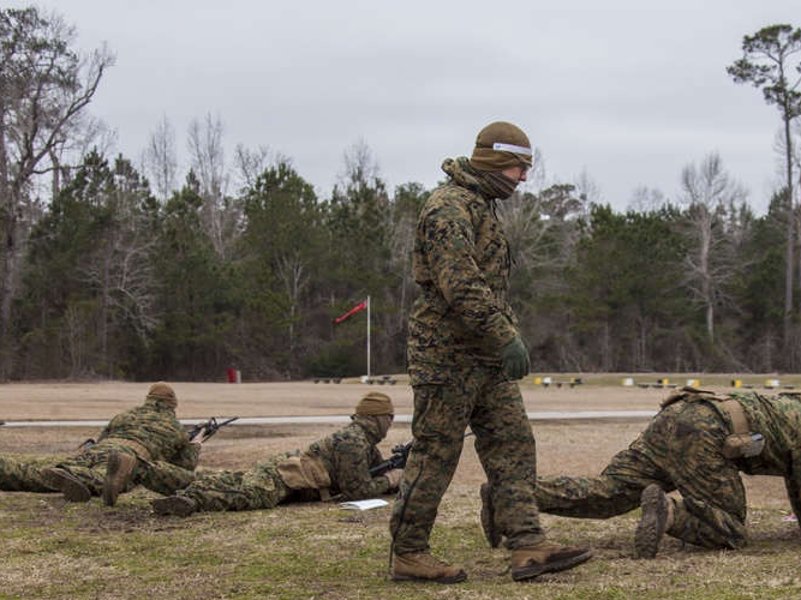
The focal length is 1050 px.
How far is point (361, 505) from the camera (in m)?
7.91
